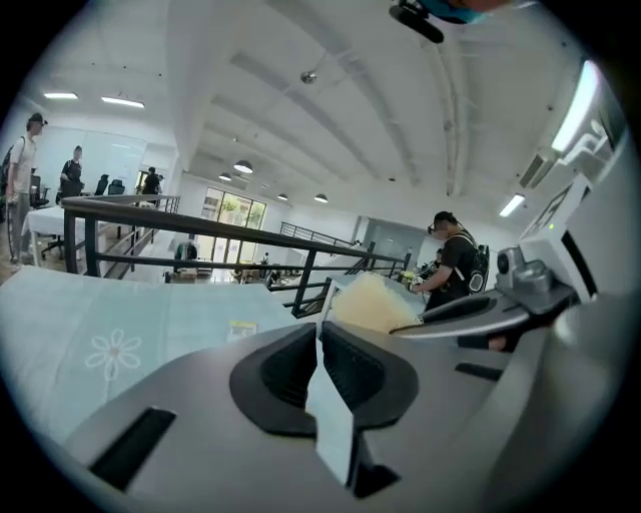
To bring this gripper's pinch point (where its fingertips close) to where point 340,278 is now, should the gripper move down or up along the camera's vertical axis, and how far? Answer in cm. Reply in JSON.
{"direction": "down", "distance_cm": 21.2}

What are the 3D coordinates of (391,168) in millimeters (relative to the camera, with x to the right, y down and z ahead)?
(2369, -2655, 4256)

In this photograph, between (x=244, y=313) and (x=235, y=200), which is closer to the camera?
(x=244, y=313)

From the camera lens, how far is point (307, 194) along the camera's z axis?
22.548ft

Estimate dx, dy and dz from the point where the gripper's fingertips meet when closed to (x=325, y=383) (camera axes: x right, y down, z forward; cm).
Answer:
(1.0, 29.1, 20.6)

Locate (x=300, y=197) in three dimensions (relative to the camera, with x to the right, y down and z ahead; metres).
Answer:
(-0.824, -2.558, 7.043)

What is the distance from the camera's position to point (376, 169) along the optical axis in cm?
466.0

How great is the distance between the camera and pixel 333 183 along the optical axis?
619.4 centimetres

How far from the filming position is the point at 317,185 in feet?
21.710

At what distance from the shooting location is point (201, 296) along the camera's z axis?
0.488 meters

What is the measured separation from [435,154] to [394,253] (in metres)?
3.571

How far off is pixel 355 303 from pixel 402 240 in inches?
234.87

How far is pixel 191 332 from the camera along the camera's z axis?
0.319m

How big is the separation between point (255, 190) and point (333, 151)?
3862 mm

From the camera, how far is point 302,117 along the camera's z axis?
3.034 metres

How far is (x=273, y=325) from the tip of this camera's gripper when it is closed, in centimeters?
47.2

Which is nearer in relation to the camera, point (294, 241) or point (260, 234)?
point (260, 234)

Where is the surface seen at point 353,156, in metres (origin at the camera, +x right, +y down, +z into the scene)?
(1.129, -3.027, 4.335)

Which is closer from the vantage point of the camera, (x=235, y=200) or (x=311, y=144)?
(x=311, y=144)

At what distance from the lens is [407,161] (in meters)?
3.431

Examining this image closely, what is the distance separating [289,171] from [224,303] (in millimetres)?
6942

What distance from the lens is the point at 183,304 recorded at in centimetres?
40.2

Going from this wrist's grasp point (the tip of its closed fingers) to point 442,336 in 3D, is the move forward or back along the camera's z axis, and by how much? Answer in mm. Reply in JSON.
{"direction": "back", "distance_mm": 43}

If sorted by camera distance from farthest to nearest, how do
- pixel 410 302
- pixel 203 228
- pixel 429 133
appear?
pixel 429 133 > pixel 410 302 > pixel 203 228

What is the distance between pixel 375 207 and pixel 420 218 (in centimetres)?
162.2

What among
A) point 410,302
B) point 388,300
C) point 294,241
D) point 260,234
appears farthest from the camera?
point 410,302

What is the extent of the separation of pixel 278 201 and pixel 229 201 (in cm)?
227.9
